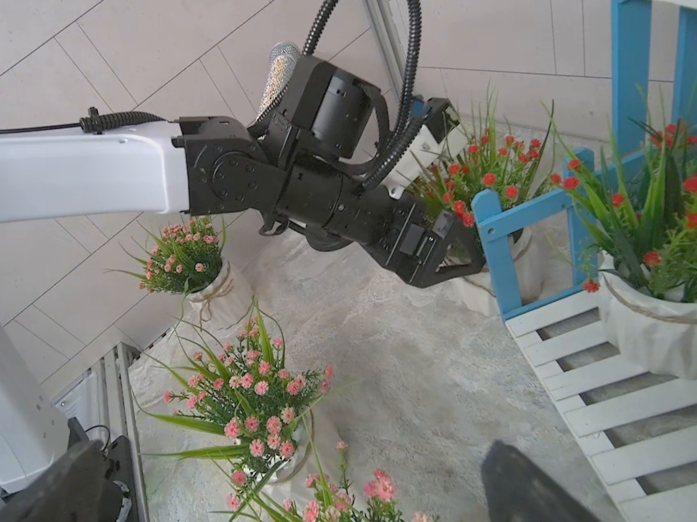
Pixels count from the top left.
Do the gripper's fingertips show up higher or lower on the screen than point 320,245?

lower

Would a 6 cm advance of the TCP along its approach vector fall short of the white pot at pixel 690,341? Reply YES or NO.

YES

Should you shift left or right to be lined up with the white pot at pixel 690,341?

right

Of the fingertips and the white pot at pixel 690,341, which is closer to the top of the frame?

the white pot at pixel 690,341

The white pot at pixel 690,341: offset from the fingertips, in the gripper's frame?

27.6 cm to the right; 9.9 cm down; 15.4 cm forward

